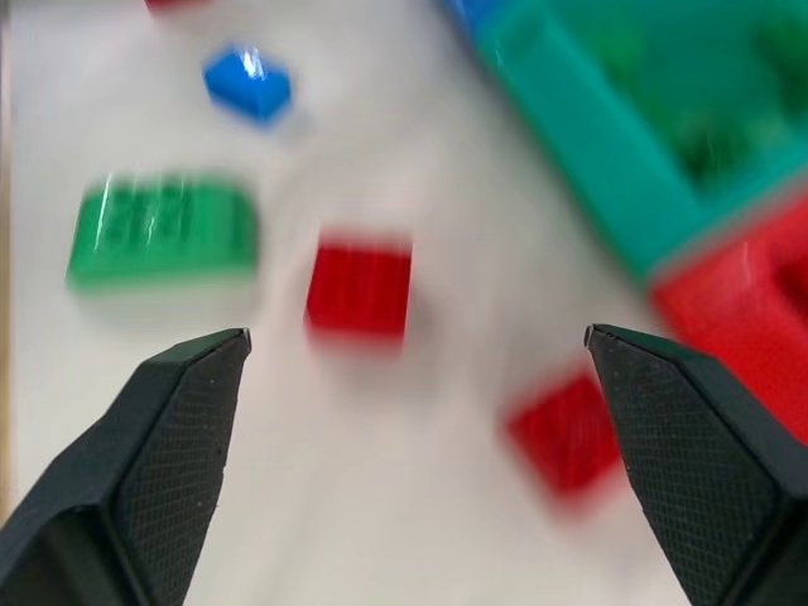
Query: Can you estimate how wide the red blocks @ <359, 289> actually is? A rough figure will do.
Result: Roughly 3 centimetres.
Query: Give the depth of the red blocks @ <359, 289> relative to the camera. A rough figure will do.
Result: Roughly 16 centimetres.
